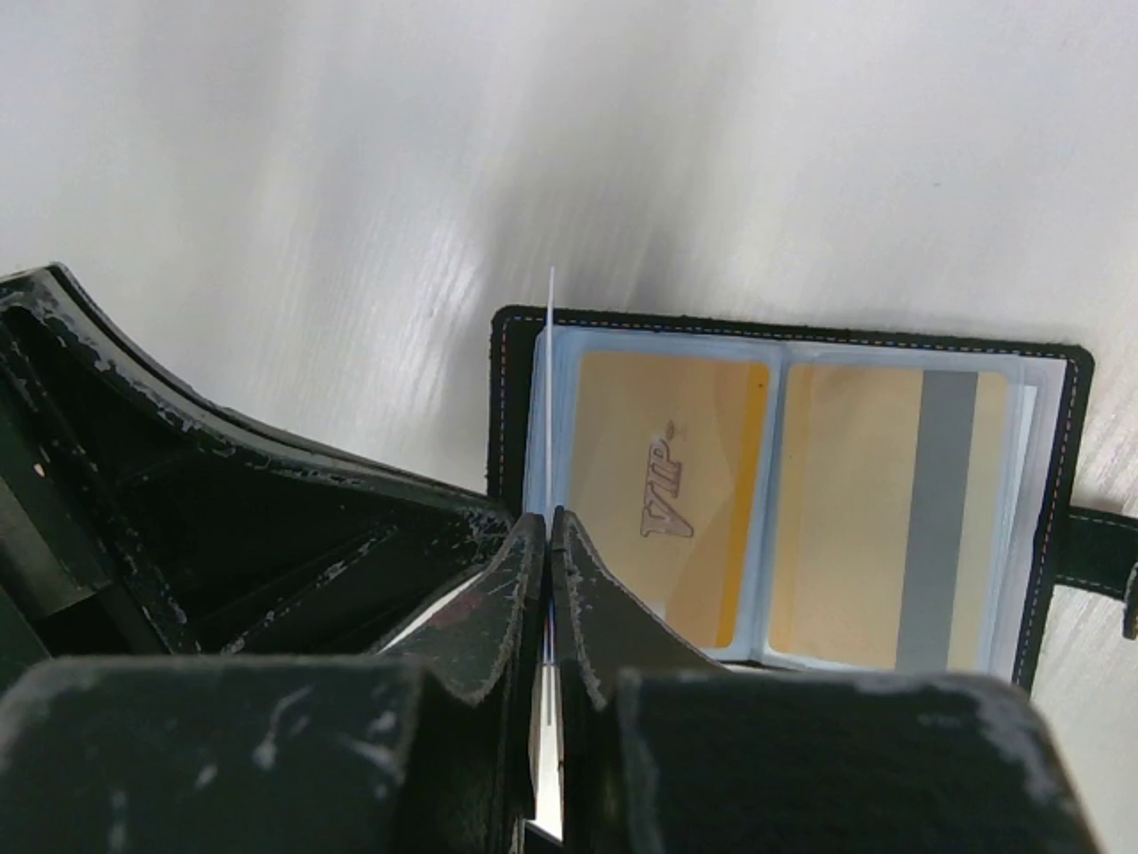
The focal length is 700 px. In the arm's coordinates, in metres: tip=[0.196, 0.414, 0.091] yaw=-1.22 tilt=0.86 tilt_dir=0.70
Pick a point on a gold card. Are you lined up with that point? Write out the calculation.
Gold card: pixel (669, 426)
Where the gripper would land if it went straight down: (613, 494)
Gap right in the image ≈ 0.013 m
Gap up in the image ≈ 0.019 m
Image right, in the arm's axes = (cos(yaw), sin(yaw)) = (cos(-1.22), sin(-1.22)) = (0.344, -0.939)
Image up, in the arm's axes = (-sin(yaw), cos(yaw)) = (0.939, 0.344)
Move = gap right × image right + gap up × image up = 0.013 × (0.344, -0.939) + 0.019 × (0.939, 0.344) = (0.022, -0.006) m
New position = tip + move = (0.196, 0.414) + (0.022, -0.006) = (0.218, 0.408) m
Distance to move = √(0.022² + (-0.006)²) = 0.023 m
Lined up (within 0.02 m)? 0.023 ≥ 0.02, so no
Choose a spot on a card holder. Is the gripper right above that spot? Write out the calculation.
Card holder: pixel (927, 443)
Where the gripper would land if it went straight down: (613, 494)
Gap right in the image ≈ 0.079 m
Gap up in the image ≈ 0.016 m
Image right, in the arm's axes = (cos(yaw), sin(yaw)) = (cos(-1.22), sin(-1.22)) = (0.344, -0.939)
Image up, in the arm's axes = (-sin(yaw), cos(yaw)) = (0.939, 0.344)
Move = gap right × image right + gap up × image up = 0.079 × (0.344, -0.939) + 0.016 × (0.939, 0.344) = (0.042, -0.069) m
New position = tip + move = (0.196, 0.414) + (0.042, -0.069) = (0.238, 0.345) m
Distance to move = √(0.042² + (-0.069)²) = 0.081 m
Lined up (within 0.02 m)? 0.081 ≥ 0.02, so no
